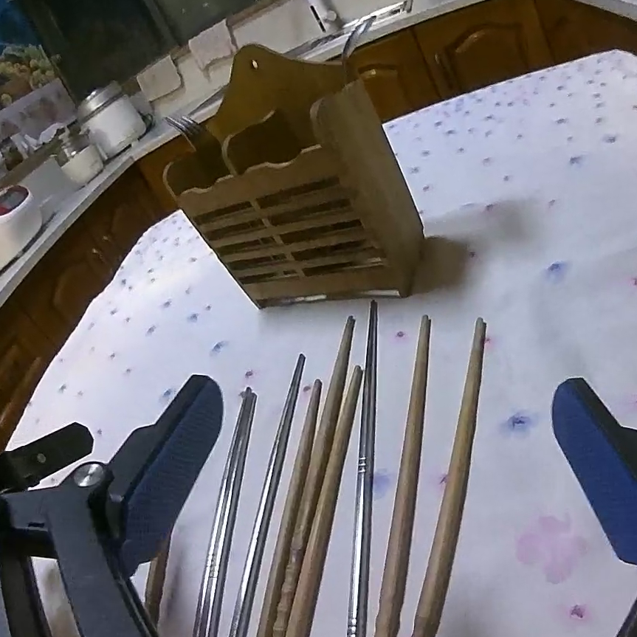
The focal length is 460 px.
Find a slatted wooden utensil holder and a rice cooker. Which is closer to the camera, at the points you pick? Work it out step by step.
Slatted wooden utensil holder: at (328, 223), depth ≈ 28.2 cm
Rice cooker: at (106, 116), depth ≈ 156.0 cm
Compare the depths: 28.2 < 156.0
Closer: slatted wooden utensil holder
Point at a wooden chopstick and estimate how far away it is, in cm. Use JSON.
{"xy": [446, 533], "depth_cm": 16.6}
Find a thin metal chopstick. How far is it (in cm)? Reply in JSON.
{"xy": [270, 499], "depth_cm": 21.3}
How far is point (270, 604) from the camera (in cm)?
16.0
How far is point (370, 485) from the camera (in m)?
0.20
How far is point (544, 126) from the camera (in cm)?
40.8
